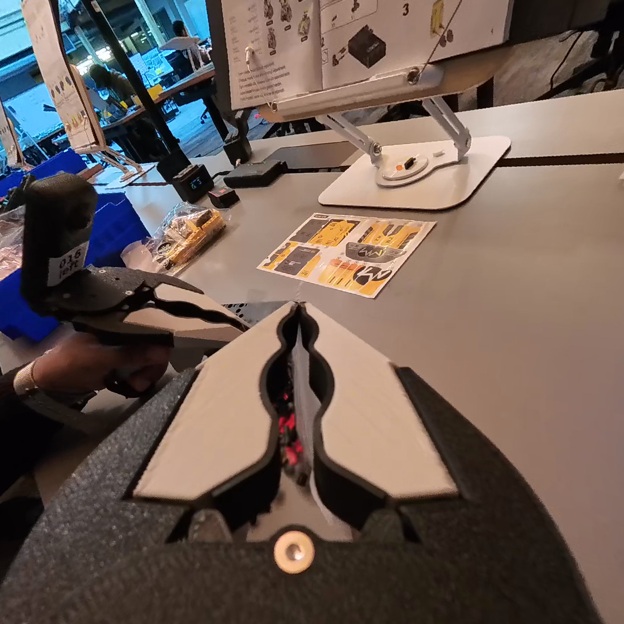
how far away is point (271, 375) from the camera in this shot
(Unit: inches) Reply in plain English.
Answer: Measured from the camera, point (271, 375) is 3.8 in away.
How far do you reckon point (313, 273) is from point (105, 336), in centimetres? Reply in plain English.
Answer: The distance from point (313, 273) to point (105, 336) is 23.0 cm.
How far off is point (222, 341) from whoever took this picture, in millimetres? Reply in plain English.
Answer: Measured from the camera, point (222, 341) is 272 mm away.
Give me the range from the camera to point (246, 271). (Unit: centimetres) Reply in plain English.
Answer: In this image, the depth of point (246, 271) is roughly 46.7 cm.
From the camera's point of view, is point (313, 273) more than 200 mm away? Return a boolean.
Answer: True
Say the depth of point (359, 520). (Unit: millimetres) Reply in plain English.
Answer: Point (359, 520) has a depth from the camera of 69 mm.
